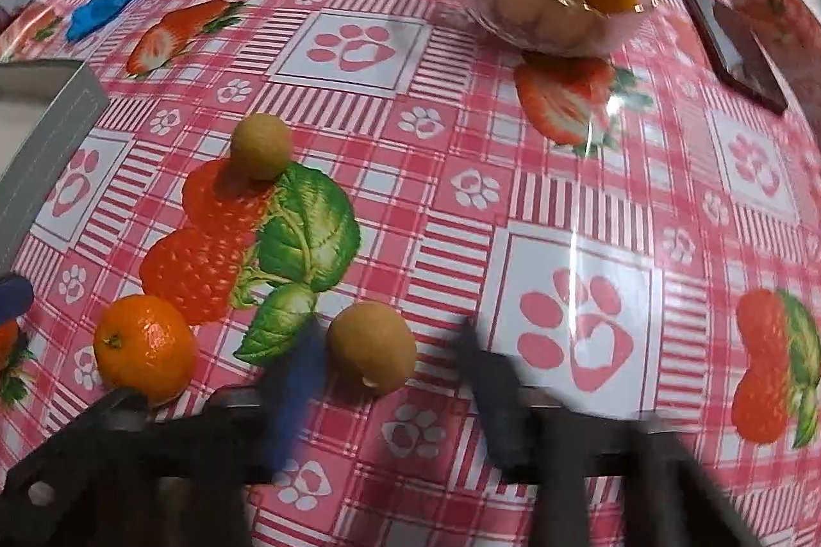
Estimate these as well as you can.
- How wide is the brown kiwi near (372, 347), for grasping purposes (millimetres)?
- 24 mm, roughly.
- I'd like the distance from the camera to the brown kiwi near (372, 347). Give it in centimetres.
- The brown kiwi near (372, 347) sits about 10.3 cm away.
